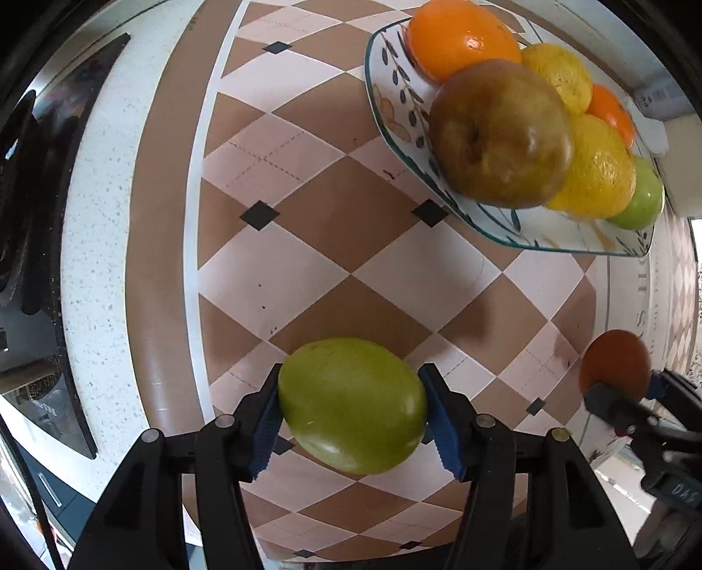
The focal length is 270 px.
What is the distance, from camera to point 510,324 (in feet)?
0.427

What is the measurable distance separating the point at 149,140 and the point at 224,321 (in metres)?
0.121

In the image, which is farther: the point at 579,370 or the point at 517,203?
the point at 579,370

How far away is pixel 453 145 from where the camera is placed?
0.262 ft

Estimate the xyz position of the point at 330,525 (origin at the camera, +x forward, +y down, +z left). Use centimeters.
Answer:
(13.1, 15.2, 1.5)

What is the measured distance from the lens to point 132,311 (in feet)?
0.365

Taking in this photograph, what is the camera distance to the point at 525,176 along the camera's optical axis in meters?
0.067

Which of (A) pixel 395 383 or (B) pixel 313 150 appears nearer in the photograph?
(A) pixel 395 383

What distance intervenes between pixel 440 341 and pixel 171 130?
190 millimetres

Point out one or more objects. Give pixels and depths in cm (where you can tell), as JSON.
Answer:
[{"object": "green fruit", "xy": [353, 404], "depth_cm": 7.8}, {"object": "mat", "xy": [351, 246], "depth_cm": 12.0}, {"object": "dark stove", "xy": [26, 176]}, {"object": "speckled white counter", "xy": [92, 211]}]

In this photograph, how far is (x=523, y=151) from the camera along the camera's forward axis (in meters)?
0.062

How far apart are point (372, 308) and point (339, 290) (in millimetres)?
17

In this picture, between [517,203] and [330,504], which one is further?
[330,504]

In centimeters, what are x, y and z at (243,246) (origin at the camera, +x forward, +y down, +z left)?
(11.5, -2.4, 5.1)

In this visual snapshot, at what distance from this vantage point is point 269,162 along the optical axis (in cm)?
11.3

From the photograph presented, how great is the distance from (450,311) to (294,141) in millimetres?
114

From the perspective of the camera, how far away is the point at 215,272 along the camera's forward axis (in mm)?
115

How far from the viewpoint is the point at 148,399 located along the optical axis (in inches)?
4.53
